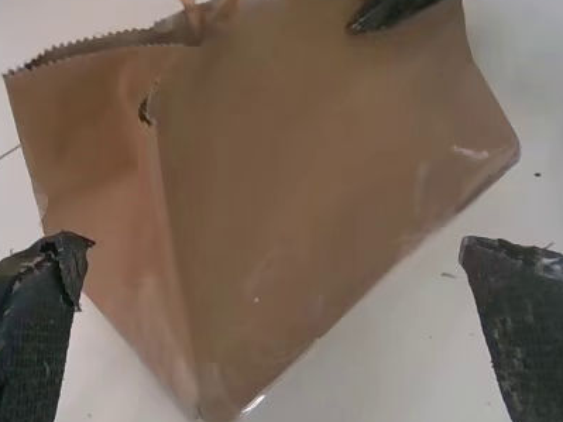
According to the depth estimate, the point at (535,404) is 8.5 centimeters from the camera.
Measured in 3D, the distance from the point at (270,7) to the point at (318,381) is 14.2 centimeters.
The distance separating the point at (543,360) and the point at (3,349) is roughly 7.3 centimeters.
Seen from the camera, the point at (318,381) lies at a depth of 22.3 centimeters.
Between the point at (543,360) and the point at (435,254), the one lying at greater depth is the point at (435,254).
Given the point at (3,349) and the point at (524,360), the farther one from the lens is the point at (524,360).
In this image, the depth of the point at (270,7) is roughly 16.3 centimeters.
